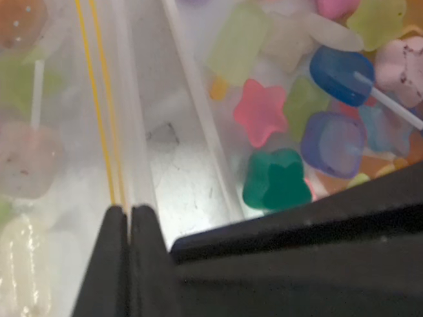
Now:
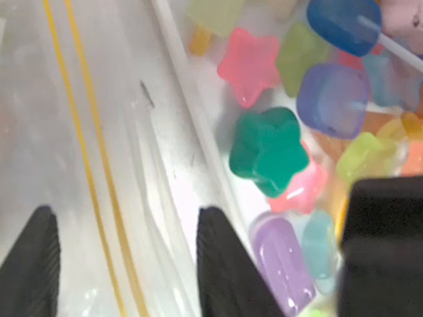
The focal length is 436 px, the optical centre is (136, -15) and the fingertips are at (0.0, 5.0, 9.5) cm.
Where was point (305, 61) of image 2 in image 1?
[307, 109]
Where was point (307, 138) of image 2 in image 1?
[310, 176]
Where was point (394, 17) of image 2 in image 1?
[384, 74]
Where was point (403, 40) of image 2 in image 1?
[393, 94]
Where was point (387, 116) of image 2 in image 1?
[381, 161]
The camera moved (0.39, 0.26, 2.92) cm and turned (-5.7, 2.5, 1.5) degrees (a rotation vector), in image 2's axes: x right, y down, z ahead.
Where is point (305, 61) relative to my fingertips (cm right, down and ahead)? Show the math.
Match in image 1: (307, 109)
Lens distortion: small
With the camera's turn undone = (307, 109) rotated by (5.7, -2.5, -1.5) degrees = (284, 58)
Shift in x = 284 - 305 = -21 px
Pixels from centre = 284 - 136 = 148 px
Depth = (focal length * move right - pixels from centre * move ahead) / shift = (436 * 0.39 - 148 * 2.92) / (-21) = (170.04 - 432.16) / (-21) = -262.12 / (-21) = 12.5 cm
Right of the camera = (x - centre x) * depth / focal length = (305 - 136) * 12.5 / 436 = 4.8 cm
Down from the camera = (y - centre y) * depth / focal length = (61 - (-15)) * 12.5 / 436 = 2.2 cm
Offset = (right, down, depth) - fingertips = (4.8, 2.2, 12.5) - (0.0, 5.0, 9.5) = (4.8, -2.8, 3.0) cm
Between the fingers? no
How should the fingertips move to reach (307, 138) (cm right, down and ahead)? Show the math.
Match in image 1: (310, 176)
Lens distortion: small
With the camera's turn undone = (310, 176) rotated by (5.7, -2.5, -1.5) degrees = (287, 120)
Shift in x = 287 - 307 = -20 px
Pixels from centre = 287 - 136 = 151 px
Depth = (focal length * move right - pixels from centre * move ahead) / shift = (436 * 0.39 - 151 * 2.92) / (-20) = (170.04 - 440.92) / (-20) = -270.88 / (-20) = 13.5 cm
Right of the camera ≈ 5.3 cm
Down from the camera ≈ 4.5 cm
Offset = (right, down, depth) - fingertips = (5.3, 4.5, 13.5) - (0.0, 5.0, 9.5) = (5.3, -0.5, 4.0) cm
Between the fingers? no
